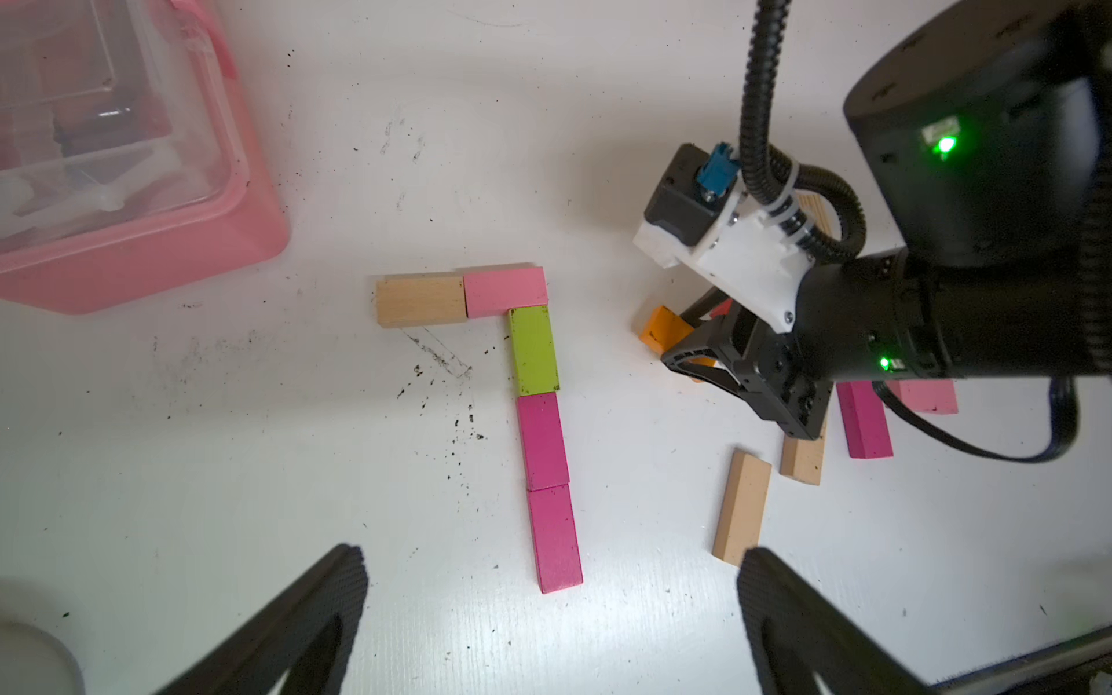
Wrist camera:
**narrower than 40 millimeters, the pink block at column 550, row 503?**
yes

